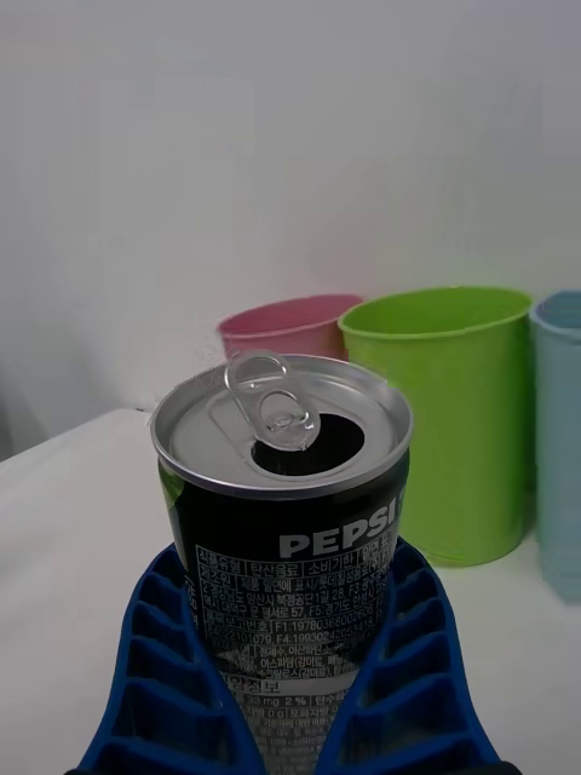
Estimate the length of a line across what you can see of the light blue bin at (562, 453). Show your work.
Actual size ≈ 23.5 cm
Edge pixels: (555, 294), (555, 589)
Size in the image = 589 − 294 = 295 px
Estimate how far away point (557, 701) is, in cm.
30.3
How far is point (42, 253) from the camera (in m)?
0.993
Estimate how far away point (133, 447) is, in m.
0.838
